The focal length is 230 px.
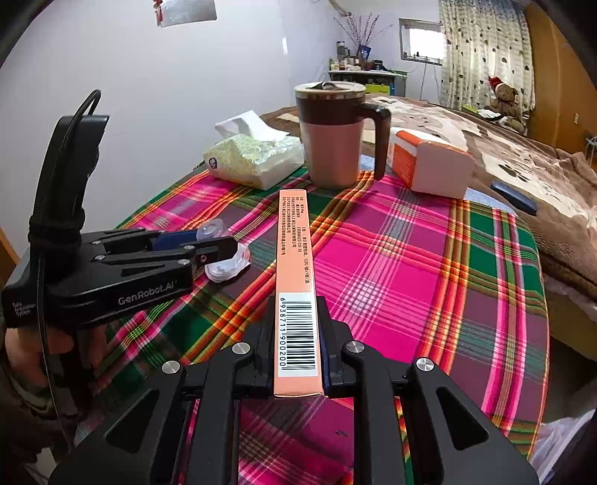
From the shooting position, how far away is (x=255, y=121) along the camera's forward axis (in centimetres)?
32.3

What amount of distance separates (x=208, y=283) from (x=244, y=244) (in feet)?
0.179

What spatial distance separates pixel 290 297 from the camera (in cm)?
8.6

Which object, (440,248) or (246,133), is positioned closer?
(440,248)

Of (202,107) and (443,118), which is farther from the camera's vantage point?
(202,107)

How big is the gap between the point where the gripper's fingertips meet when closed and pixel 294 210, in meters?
0.057

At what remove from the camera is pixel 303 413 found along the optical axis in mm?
114

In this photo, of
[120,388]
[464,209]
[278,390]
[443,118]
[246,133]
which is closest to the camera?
[278,390]

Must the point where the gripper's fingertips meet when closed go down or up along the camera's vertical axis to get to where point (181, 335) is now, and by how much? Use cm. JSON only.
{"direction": "down", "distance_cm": 3.4}

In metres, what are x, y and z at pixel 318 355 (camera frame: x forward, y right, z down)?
(0.069, 0.009, 0.035)

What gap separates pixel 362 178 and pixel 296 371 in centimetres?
29.2

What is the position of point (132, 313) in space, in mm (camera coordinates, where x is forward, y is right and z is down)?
(87, -76, 31)

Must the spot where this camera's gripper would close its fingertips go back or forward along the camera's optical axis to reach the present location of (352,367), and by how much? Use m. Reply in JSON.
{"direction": "back", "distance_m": 0.060}

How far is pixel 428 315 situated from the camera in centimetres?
14.8

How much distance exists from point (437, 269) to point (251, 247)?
17.8 centimetres

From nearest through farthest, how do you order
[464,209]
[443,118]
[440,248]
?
[440,248] < [464,209] < [443,118]

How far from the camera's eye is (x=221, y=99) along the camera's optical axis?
46.28 inches

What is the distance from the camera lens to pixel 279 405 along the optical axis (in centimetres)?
11.9

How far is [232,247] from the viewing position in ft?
0.576

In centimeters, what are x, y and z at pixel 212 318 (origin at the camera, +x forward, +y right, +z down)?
(17.0, -6.4, 5.6)

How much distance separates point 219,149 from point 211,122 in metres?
1.150

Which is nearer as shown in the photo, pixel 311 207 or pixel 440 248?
pixel 440 248

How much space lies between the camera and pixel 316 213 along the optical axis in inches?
10.05

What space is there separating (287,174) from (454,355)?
0.300 m

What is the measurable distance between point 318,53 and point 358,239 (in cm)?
228.5

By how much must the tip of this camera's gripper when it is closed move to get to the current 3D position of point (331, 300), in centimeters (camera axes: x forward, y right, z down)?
(4.2, 2.8, 0.4)

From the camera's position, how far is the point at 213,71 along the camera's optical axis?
1028 mm
